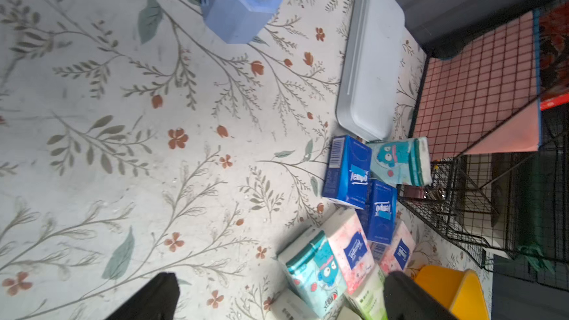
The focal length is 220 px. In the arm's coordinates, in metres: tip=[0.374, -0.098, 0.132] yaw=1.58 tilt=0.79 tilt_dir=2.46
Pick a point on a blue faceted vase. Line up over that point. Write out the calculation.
Blue faceted vase: pixel (242, 1)
Where the gripper would land: (203, 232)
Gap right in the image: about 0.008 m
Gap up in the image: about 0.167 m
Image right, in the arm's axes = (cos(yaw), sin(yaw)) = (cos(1.58), sin(1.58)) = (-0.009, 1.000)
Image up, in the arm's axes = (-sin(yaw), cos(yaw)) = (-1.000, -0.009)
Move = gap right * image right + gap up * image up = 0.008 * (-0.009, 1.000) + 0.167 * (-1.000, -0.009) = (-0.167, 0.006) m
Target = tip + move = (0.374, -0.098) + (-0.167, 0.006) = (0.207, -0.092) m
Distance to move = sqrt((-0.167)^2 + 0.006^2) = 0.167 m
Lined up already (within 0.02 m)? 0.167 >= 0.02, so no
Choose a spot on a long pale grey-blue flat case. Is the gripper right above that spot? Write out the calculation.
Long pale grey-blue flat case: pixel (368, 62)
Where the gripper would land: (203, 232)
Gap right in the image: about 0.192 m
Gap up in the image: about 0.183 m
Image right, in the arm's axes = (cos(yaw), sin(yaw)) = (cos(1.58), sin(1.58)) = (-0.009, 1.000)
Image up, in the arm's axes = (-sin(yaw), cos(yaw)) = (-1.000, -0.009)
Move = gap right * image right + gap up * image up = 0.192 * (-0.009, 1.000) + 0.183 * (-1.000, -0.009) = (-0.185, 0.190) m
Target = tip + move = (0.374, -0.098) + (-0.185, 0.190) = (0.189, 0.092) m
Distance to move = sqrt((-0.185)^2 + 0.190^2) = 0.265 m
Lined up (within 0.02 m)? 0.265 >= 0.02, so no
